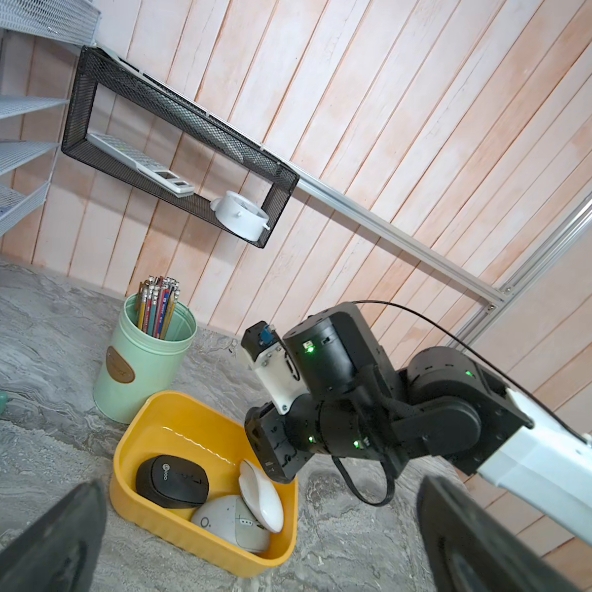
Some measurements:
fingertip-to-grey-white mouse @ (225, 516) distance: 37.2 centimeters
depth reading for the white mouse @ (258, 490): 43.2 centimeters
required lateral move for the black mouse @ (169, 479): left
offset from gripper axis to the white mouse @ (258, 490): left by 0.4 centimeters; down by 31.1 centimeters
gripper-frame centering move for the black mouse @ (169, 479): left by 11.5 centimeters; down by 28.5 centimeters
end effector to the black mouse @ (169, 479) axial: 21.6 centimeters
